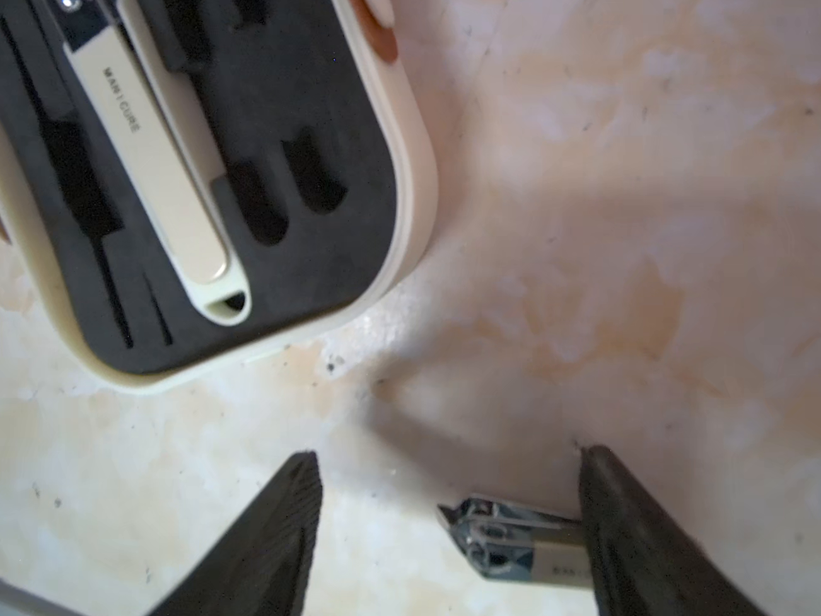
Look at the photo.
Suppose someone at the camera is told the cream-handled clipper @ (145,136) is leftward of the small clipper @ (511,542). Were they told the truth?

yes

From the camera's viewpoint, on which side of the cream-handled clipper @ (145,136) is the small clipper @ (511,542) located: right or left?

right

